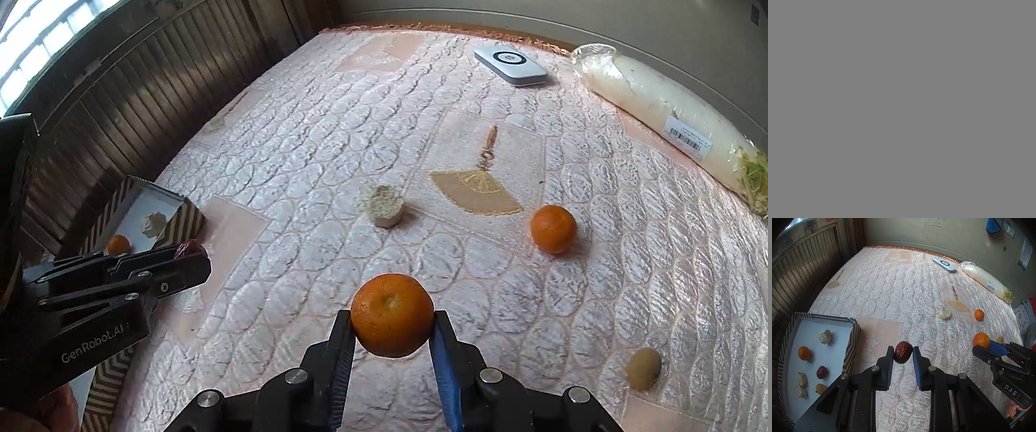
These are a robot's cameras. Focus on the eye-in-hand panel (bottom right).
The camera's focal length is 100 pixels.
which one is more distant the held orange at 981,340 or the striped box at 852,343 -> The striped box
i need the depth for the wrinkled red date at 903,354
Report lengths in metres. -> 0.114 m
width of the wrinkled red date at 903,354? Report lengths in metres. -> 0.020 m
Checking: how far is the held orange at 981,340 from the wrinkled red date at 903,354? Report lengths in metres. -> 0.127 m
